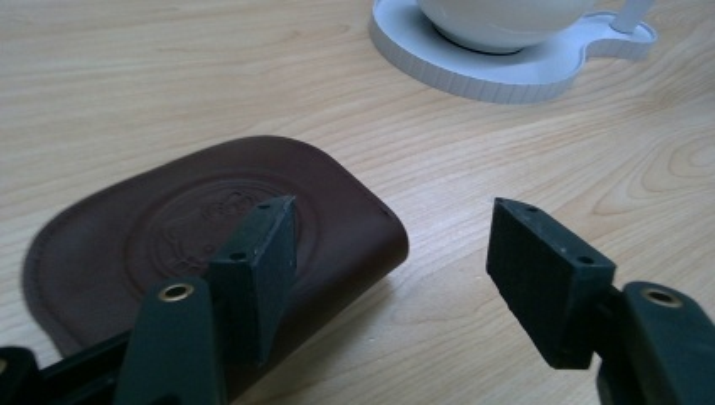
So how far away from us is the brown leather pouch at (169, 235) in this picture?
around 11.7 centimetres

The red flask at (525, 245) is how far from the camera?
There isn't a red flask in this view.

